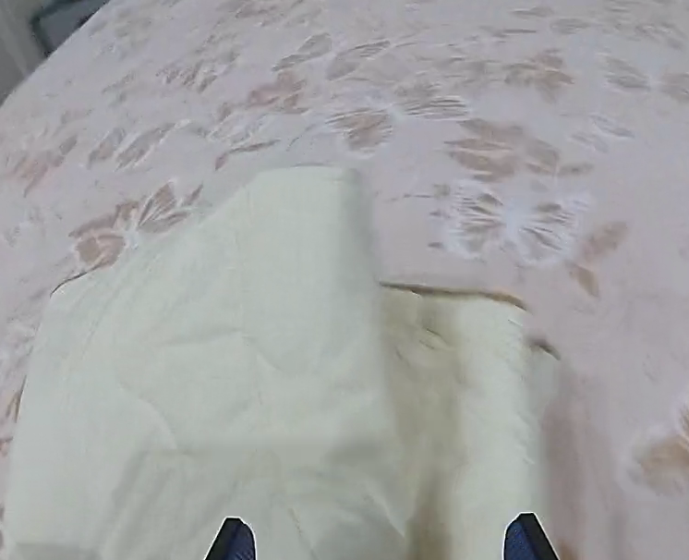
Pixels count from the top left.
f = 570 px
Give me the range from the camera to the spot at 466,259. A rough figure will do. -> Roughly 41 centimetres.
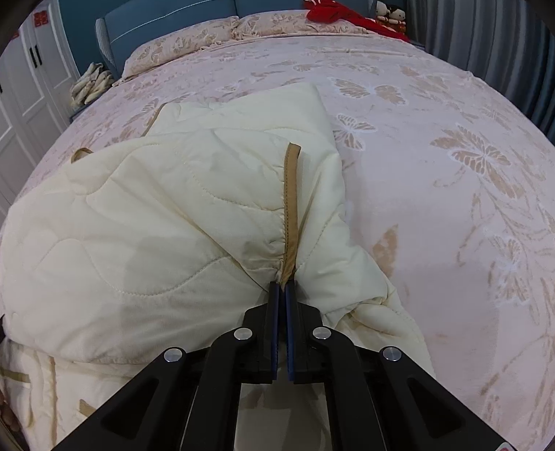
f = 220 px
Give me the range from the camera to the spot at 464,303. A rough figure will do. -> Roughly 10 centimetres.
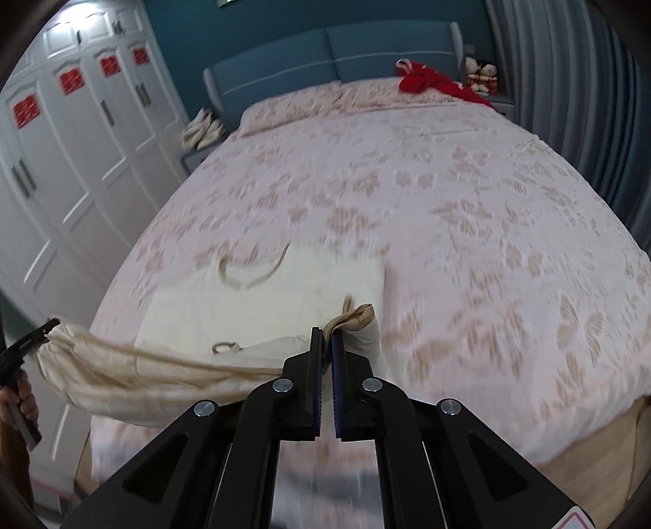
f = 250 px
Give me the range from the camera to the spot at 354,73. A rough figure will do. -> Roughly 134 centimetres.
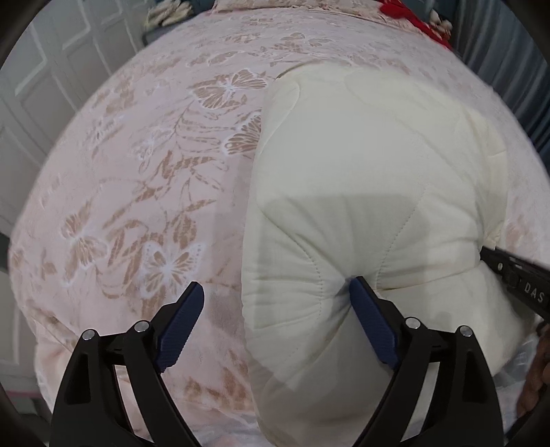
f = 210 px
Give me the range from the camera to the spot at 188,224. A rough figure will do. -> Roughly 19 centimetres.
